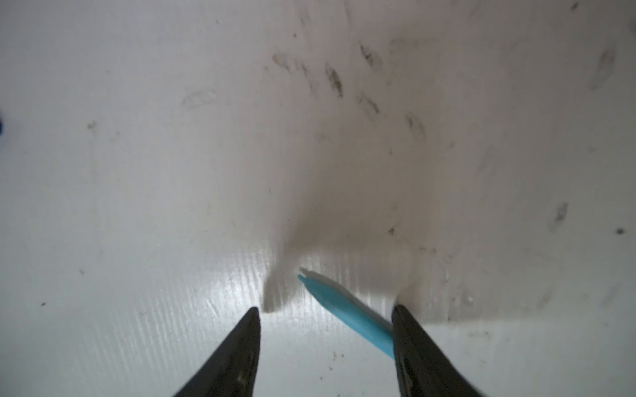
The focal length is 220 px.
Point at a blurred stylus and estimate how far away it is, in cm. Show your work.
Location: (344, 316)
Edges: (301, 275), (392, 345)
Size in pixels = √((392 − 301)² + (345 − 275)²) = 115 px
Actual size ≈ 4.8 cm
Distance = focal length × actual size ÷ size in pixels = 220 × 4.8 ÷ 115 = 9.2 cm
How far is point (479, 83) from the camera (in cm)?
7.1
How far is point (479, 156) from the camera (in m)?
0.076
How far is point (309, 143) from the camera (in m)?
0.079
